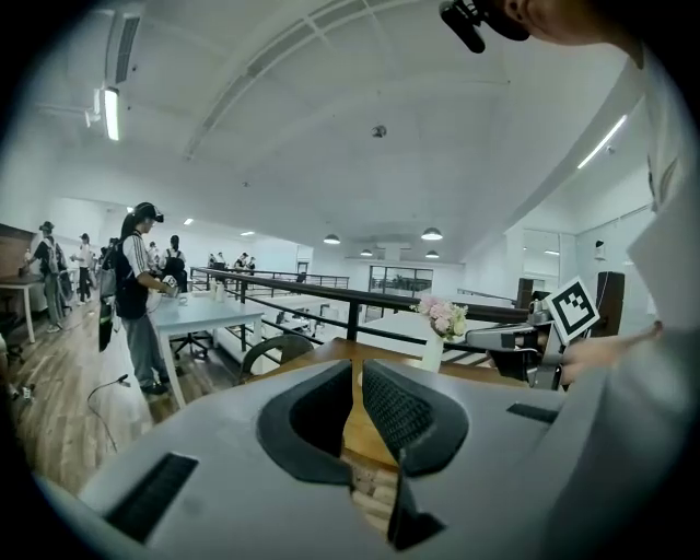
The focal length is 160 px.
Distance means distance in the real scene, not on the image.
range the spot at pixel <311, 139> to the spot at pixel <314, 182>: 127 cm
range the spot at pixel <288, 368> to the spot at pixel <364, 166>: 371 cm
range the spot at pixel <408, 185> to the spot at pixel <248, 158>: 361 cm
